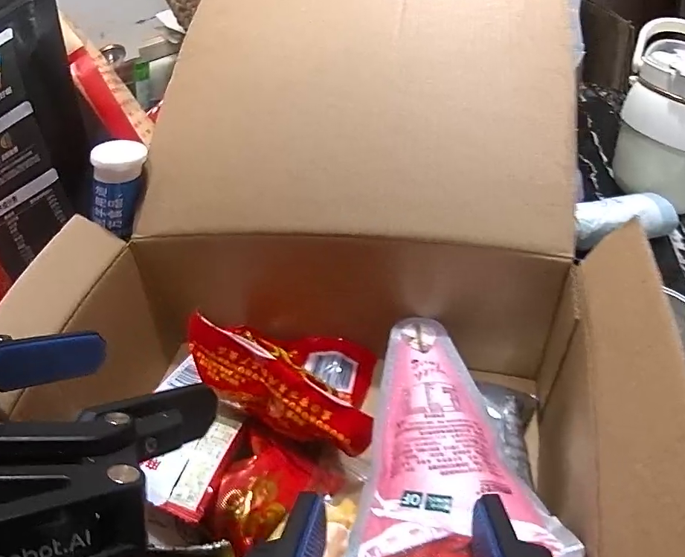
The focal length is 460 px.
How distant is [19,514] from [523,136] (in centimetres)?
22.0

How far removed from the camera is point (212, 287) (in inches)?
9.98

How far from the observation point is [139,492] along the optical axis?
77 millimetres

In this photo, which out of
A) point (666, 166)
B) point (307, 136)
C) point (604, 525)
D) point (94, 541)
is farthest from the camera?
point (666, 166)

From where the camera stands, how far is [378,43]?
0.720 feet

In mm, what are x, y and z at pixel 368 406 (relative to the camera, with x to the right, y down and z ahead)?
(13, 67, 235)

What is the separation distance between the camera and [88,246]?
8.92 inches

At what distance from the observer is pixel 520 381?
23.5 cm

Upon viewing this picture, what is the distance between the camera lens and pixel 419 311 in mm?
227

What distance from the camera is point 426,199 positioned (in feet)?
0.661

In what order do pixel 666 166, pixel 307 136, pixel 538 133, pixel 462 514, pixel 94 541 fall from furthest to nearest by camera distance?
1. pixel 666 166
2. pixel 307 136
3. pixel 538 133
4. pixel 462 514
5. pixel 94 541

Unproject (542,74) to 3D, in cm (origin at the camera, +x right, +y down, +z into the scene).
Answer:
(9.1, -10.5, 19.4)

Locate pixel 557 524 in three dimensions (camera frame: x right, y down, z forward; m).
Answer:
(0.066, 0.074, 0.115)

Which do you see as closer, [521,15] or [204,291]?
[521,15]

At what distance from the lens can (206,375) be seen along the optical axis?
19.4cm

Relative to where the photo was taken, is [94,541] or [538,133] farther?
[538,133]

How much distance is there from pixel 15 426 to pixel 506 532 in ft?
0.383

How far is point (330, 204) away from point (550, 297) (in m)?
0.110

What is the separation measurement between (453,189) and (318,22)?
0.129 metres

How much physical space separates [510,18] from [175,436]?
240 millimetres

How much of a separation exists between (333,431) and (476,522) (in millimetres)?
91

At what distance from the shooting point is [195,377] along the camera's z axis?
231 millimetres

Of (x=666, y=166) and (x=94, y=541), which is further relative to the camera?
(x=666, y=166)
